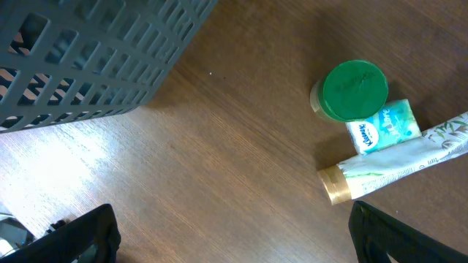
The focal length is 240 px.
Input: pos of the teal pouch relative to cam, x right, y down, z forward, in centimetres
Output: (19.4, -0.5, 29.7)
Input: In centimetres, how far is the green-lidded jar from the fingertips along x, y and z, given camera axes x right, y down, z forward? Positive values mean it lies in that axis's positive direction from the fingertips.
Output: (12.1, -7.3, 15.6)
